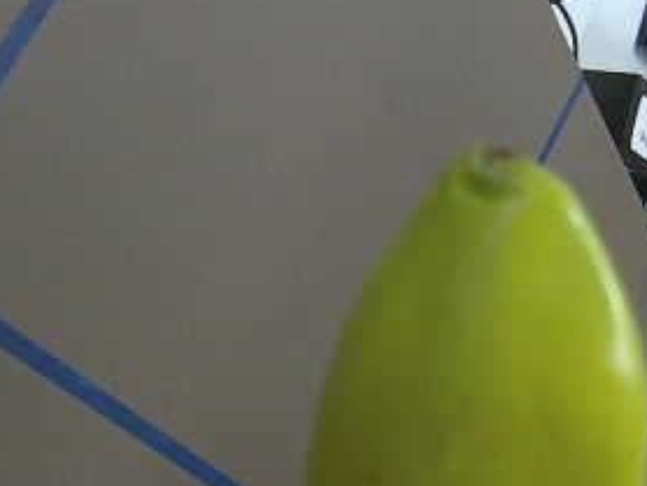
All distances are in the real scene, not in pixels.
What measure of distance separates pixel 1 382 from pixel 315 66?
0.24 m

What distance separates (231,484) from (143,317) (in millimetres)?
128

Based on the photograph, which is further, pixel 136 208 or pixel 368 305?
pixel 136 208

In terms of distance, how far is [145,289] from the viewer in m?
0.52

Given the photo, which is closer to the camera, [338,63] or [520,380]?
[520,380]

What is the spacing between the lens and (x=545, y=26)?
2.477 ft

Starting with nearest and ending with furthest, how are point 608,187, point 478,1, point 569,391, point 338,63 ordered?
point 569,391 → point 338,63 → point 478,1 → point 608,187

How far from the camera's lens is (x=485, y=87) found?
0.71 meters

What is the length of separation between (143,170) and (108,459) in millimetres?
141

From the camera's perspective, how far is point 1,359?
18.04 inches

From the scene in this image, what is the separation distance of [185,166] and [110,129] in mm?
50

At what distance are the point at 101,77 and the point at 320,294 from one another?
203 millimetres

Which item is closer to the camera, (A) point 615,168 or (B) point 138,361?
(B) point 138,361

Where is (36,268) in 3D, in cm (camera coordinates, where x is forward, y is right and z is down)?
(46.3, -12.4, 1.1)

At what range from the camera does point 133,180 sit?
0.49 m

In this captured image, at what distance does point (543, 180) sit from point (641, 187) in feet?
3.22

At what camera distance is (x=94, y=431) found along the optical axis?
0.51 meters

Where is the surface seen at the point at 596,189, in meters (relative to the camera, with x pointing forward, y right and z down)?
(0.865, 0.217, -0.042)

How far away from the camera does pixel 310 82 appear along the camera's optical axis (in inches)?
22.75

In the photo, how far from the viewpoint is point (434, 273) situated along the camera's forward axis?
0.13m

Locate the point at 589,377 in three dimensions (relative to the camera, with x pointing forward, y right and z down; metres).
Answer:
(0.122, 0.030, 0.015)

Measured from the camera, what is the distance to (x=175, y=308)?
20.95 inches

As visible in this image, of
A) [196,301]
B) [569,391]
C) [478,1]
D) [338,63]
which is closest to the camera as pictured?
[569,391]
